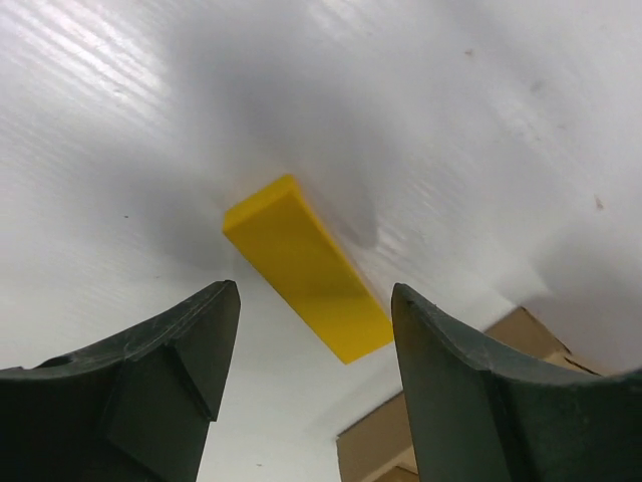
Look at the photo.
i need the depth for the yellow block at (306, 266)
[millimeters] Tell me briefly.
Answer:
From where the picture was taken, the yellow block at (306, 266) is about 147 millimeters away.
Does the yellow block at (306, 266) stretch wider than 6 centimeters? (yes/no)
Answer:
No.
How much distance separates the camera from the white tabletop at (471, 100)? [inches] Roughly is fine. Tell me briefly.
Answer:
Measured from the camera, the white tabletop at (471, 100) is 5 inches away.
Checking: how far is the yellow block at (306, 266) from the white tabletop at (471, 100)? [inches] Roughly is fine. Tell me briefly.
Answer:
distance from the yellow block at (306, 266) to the white tabletop at (471, 100) is roughly 3 inches
